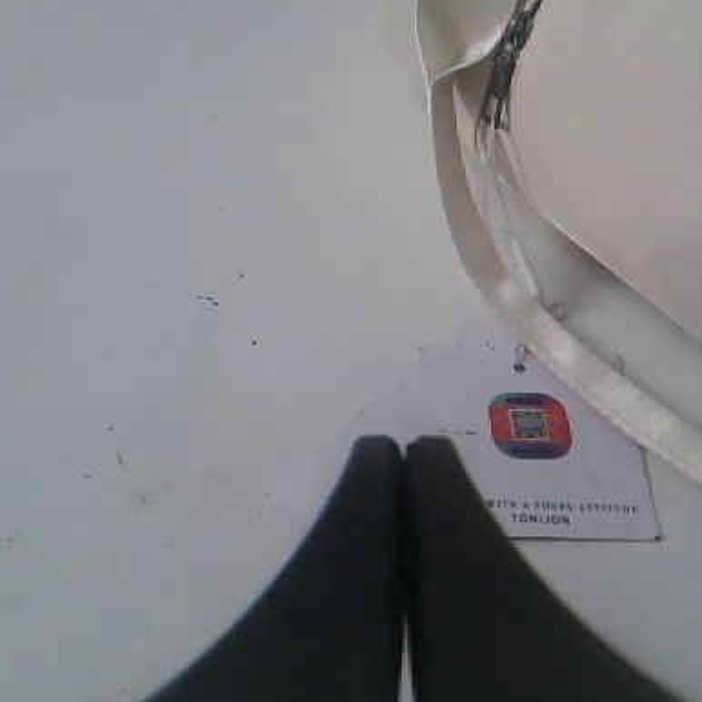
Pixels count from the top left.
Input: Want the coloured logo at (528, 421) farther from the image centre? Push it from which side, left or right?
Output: left
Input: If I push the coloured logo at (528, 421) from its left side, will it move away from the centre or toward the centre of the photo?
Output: away from the centre
